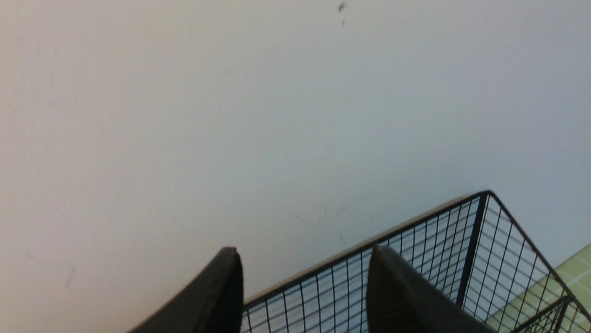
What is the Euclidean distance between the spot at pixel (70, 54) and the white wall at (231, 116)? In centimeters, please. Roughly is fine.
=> 8 cm
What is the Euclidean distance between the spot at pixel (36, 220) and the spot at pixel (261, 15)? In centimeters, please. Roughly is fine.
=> 14 cm
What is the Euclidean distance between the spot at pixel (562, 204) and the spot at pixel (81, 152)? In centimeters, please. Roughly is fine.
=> 55 cm
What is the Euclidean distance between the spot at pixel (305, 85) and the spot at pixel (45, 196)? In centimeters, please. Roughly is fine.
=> 14 cm
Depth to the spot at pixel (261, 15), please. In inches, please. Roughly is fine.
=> 8 in
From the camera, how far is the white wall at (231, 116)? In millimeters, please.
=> 215 mm
